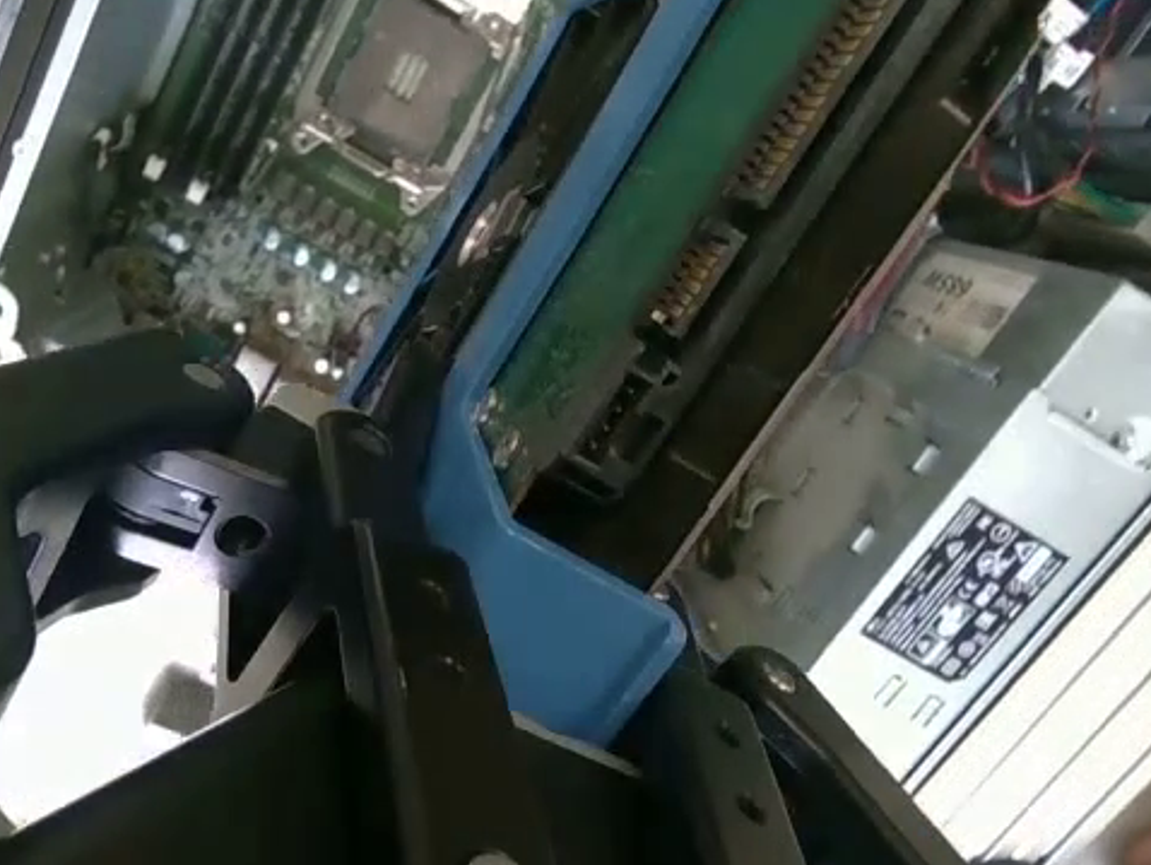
Which is farther away in this picture, the square chip or the bright blue bracket? Format: JSON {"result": "square chip"}
Edge to edge, how wide is the square chip? Measure in cm. No need to be exact. Format: JSON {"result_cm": 6}
